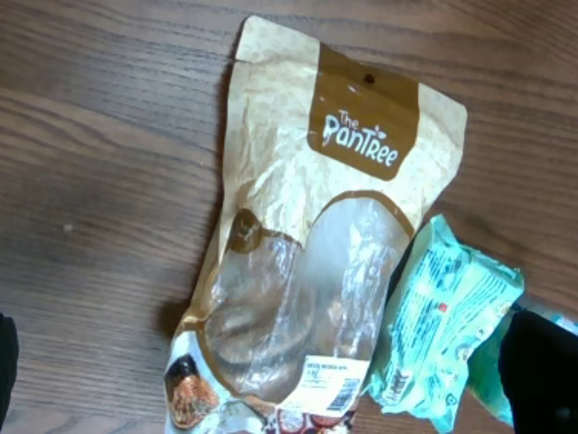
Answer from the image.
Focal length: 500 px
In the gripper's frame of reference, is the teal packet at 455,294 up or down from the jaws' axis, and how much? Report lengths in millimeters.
down: 132 millimeters
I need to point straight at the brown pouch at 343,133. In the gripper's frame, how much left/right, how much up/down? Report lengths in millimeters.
right: 49 millimeters, down: 32 millimeters
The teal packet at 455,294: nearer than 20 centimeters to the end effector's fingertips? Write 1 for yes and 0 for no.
0
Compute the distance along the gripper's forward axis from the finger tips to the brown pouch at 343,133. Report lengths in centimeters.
17.1 centimeters
